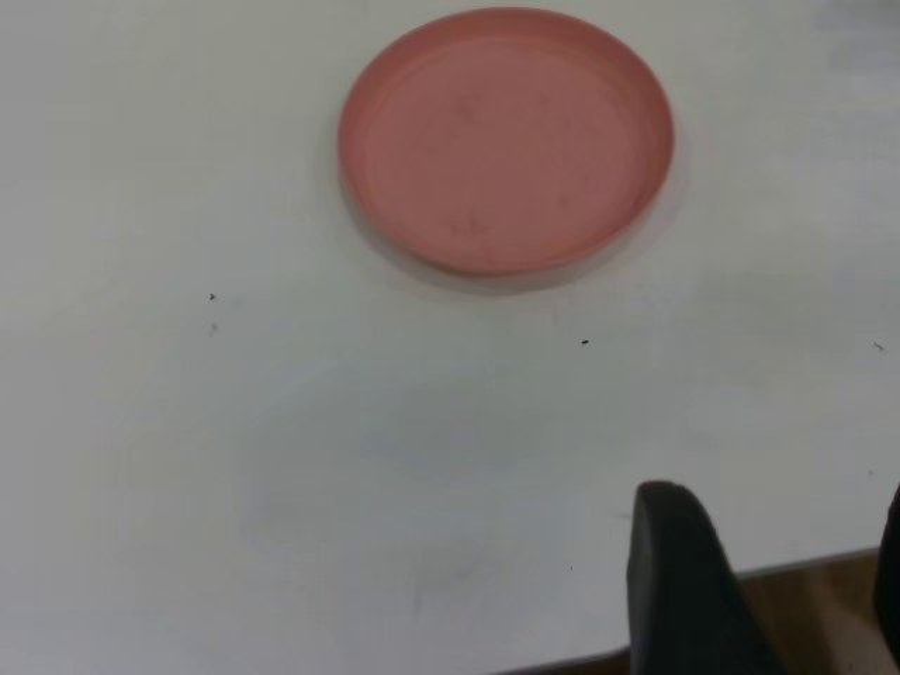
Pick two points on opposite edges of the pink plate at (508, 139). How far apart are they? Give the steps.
True size ≈ 19.6 cm
Edges: (339, 142), (672, 142)
Size in the image = 672 - 339 = 333 px
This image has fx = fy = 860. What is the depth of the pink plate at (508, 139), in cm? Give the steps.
Distance = focal length * true size / size in the image = 860 * 19.6 / 333 = 50.6 cm
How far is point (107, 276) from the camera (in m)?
0.50
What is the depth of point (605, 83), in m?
0.53
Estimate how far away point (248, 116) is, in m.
0.55
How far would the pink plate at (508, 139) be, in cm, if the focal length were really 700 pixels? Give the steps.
Distance = focal length * true size / size in the image = 700 * 19.6 / 333 = 41.2 cm
